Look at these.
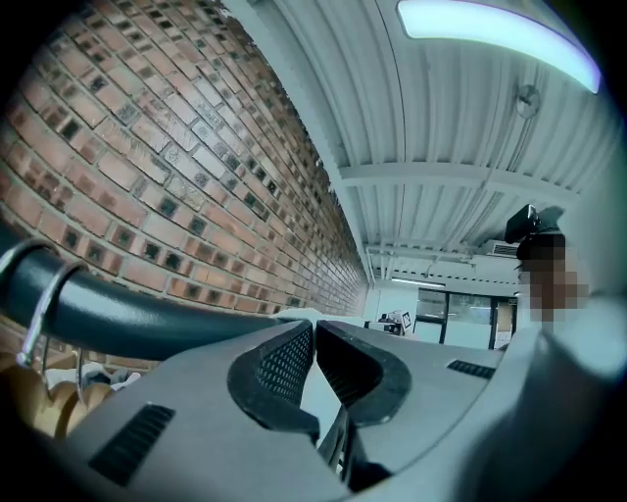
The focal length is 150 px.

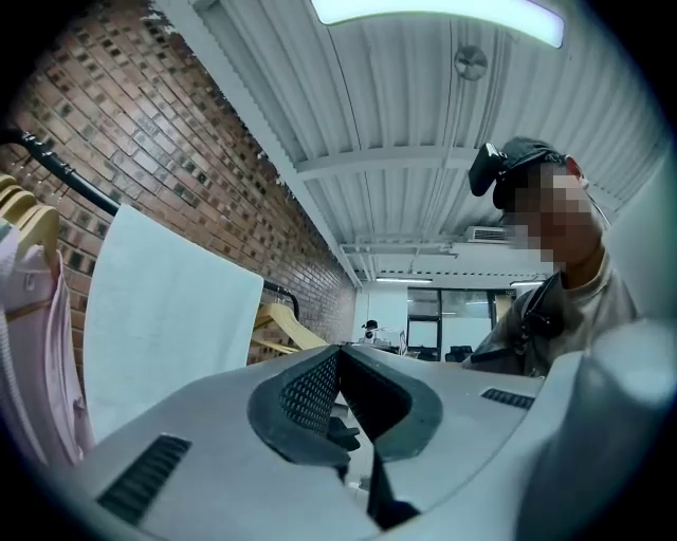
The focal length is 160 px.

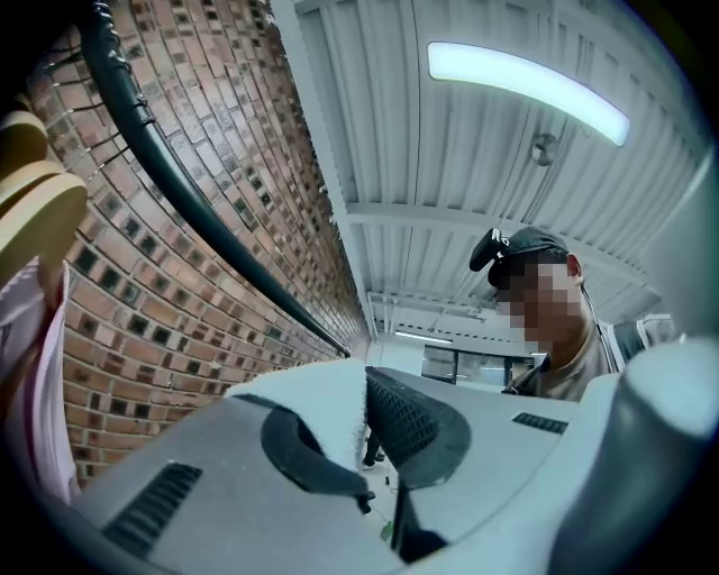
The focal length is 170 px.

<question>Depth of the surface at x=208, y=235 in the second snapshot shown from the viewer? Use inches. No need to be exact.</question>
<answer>25 inches</answer>
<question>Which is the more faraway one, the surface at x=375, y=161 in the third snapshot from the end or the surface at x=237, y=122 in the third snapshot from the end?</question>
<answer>The surface at x=375, y=161 in the third snapshot from the end</answer>
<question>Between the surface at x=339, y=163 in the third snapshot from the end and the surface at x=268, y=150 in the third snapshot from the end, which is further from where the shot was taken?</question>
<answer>The surface at x=339, y=163 in the third snapshot from the end</answer>
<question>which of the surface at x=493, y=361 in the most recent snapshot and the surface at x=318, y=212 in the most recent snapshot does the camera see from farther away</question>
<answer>The surface at x=493, y=361 in the most recent snapshot</answer>
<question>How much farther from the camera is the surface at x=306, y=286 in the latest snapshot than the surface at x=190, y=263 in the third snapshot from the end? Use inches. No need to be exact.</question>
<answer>27 inches</answer>
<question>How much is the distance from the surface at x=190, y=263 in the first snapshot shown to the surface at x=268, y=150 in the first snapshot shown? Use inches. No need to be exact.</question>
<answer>21 inches</answer>
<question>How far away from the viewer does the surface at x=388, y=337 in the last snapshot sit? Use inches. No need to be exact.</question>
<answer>160 inches</answer>
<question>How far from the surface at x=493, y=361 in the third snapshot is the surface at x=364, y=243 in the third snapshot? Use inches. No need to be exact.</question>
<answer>187 inches</answer>
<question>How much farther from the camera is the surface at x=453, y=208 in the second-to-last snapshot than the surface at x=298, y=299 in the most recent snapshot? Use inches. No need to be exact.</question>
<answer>29 inches</answer>
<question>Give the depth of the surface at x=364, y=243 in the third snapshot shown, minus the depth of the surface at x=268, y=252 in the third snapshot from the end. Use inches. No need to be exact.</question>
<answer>57 inches</answer>
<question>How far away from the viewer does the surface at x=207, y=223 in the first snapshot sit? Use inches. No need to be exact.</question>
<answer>15 inches</answer>
